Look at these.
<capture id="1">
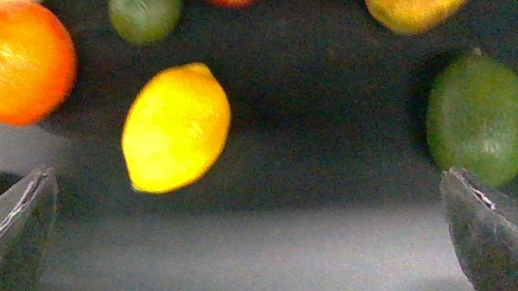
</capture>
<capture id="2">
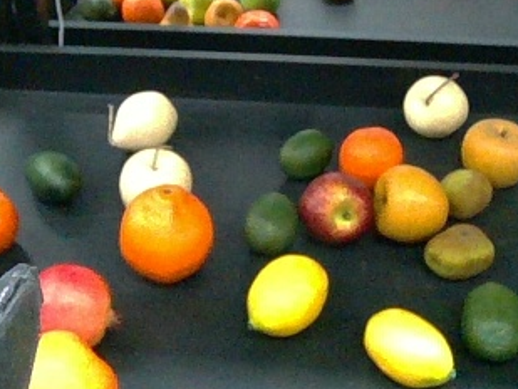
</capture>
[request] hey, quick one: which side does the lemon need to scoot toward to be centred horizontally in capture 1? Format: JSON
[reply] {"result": "right"}
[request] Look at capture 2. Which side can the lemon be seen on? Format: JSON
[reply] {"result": "right"}
